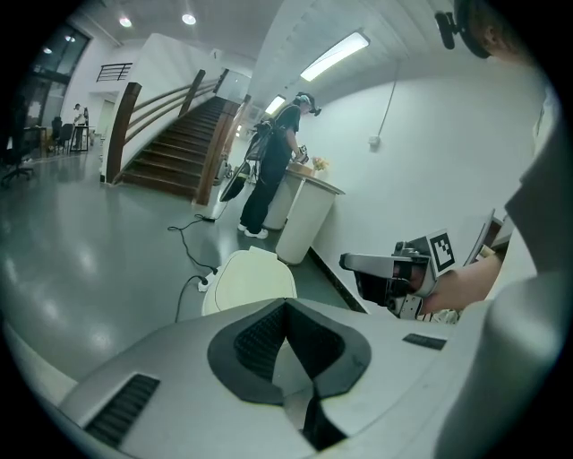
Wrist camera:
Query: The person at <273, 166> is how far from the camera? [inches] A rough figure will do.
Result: 44 inches
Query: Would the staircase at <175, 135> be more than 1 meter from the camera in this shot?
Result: Yep
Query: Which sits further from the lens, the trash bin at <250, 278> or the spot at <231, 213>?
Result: The spot at <231, 213>
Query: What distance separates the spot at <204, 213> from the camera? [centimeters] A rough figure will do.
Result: 141 centimeters
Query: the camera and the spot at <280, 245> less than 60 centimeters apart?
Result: Nope
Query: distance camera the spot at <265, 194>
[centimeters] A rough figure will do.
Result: 124 centimeters
